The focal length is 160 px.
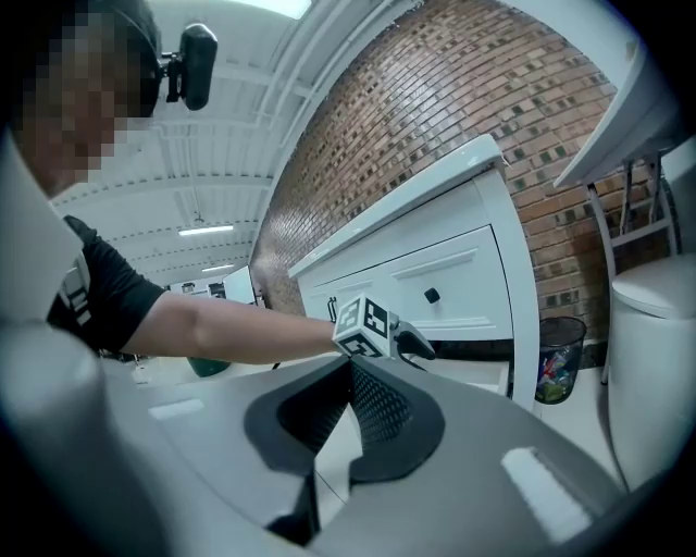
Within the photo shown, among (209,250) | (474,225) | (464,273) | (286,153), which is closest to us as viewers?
(474,225)

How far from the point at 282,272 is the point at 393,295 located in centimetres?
251.2

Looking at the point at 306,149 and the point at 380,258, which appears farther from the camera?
the point at 306,149

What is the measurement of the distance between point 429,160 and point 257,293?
4415 mm

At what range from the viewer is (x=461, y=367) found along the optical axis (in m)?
0.342

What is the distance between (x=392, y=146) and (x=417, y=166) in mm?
223

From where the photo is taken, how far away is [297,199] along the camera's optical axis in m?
1.799

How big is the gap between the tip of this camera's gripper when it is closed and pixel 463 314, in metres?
0.311

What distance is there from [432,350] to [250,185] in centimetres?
320.0

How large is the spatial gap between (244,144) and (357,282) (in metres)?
2.591

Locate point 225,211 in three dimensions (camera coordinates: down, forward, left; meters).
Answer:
(-1.361, 2.816, 2.578)

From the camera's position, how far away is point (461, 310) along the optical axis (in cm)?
30.0

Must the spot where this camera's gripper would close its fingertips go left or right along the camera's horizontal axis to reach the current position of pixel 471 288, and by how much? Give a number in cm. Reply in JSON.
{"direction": "right", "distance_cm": 24.5}

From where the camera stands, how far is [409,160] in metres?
0.733

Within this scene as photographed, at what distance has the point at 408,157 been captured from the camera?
0.733 meters

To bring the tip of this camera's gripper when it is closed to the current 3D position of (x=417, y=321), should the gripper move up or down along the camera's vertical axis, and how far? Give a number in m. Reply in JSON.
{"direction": "down", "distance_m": 0.059}

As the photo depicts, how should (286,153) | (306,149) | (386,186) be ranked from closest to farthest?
(386,186) → (306,149) → (286,153)

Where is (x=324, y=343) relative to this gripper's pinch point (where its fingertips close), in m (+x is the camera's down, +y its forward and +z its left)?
(0.067, 0.177, 0.038)

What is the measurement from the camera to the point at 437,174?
255 millimetres

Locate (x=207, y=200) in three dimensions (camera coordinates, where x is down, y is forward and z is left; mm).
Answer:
(-1413, 2318, 2637)

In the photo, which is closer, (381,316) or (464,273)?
(381,316)

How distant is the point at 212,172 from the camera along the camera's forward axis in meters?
1.876

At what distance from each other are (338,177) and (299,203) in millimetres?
767

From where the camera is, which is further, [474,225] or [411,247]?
[411,247]

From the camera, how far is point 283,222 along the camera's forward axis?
7.416 feet

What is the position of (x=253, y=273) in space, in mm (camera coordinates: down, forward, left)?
(-92, 4151, 2630)

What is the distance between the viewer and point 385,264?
0.434 meters
